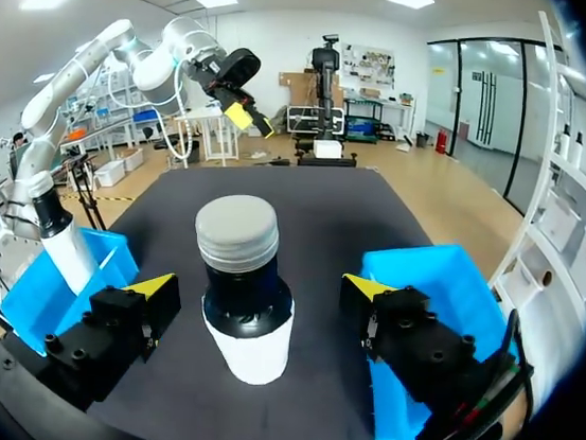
Prompt: camera to pixel (299, 115) distance pls
(Unit: feet)
Response: ~11.4 ft

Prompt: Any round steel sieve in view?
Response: no

Prompt: Locate a bottle and estimate the distance from the camera (feet). If something is missing from the image, reply 'NOT_FOUND'.
Response: (244, 291), 0.3 ft

